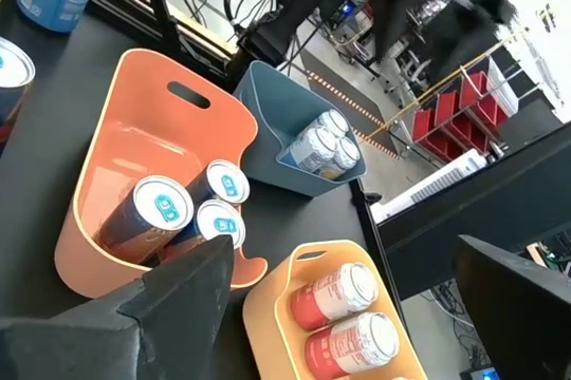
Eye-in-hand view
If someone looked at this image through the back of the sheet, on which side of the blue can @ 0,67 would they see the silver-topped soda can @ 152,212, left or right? left
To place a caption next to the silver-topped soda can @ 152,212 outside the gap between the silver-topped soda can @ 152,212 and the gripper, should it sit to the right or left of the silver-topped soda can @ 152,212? left
